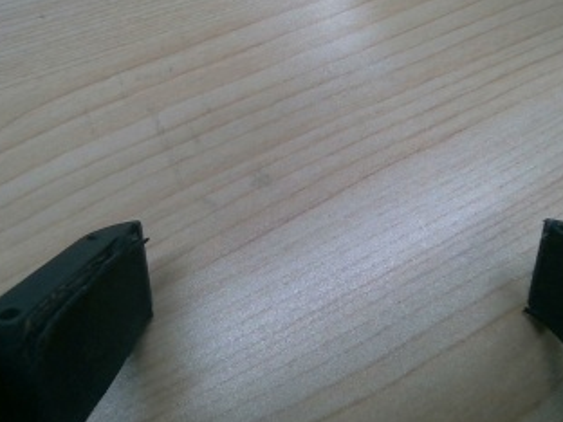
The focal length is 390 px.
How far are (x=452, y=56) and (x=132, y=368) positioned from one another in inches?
5.32

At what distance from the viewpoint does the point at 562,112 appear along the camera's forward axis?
0.390 ft

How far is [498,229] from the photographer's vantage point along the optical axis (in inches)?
4.05

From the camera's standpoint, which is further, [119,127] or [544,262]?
[119,127]

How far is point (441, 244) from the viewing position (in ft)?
0.335

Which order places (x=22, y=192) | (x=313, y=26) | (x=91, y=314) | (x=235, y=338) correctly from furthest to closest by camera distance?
(x=313, y=26) > (x=22, y=192) > (x=235, y=338) > (x=91, y=314)

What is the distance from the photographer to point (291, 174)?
4.49 inches

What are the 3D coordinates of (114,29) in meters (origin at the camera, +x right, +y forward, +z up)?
(-0.060, 0.144, 0.066)

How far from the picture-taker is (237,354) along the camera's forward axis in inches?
3.66

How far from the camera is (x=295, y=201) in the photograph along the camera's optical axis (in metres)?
0.110

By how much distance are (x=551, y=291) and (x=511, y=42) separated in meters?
0.097

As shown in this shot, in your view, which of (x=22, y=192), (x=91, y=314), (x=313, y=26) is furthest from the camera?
(x=313, y=26)

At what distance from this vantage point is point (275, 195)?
11.1 cm

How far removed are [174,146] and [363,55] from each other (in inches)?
2.79

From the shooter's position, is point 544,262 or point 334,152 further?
point 334,152

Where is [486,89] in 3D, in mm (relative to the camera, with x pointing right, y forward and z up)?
(67, 124, 40)

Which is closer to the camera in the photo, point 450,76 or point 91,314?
point 91,314

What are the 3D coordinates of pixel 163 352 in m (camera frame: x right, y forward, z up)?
(-0.028, 0.094, -0.034)

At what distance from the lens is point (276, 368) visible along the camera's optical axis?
0.299ft

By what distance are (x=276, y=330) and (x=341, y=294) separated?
1.8 cm

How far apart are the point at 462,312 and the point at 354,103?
70 mm

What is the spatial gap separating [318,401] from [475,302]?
0.149 feet

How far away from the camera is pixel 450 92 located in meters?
0.125
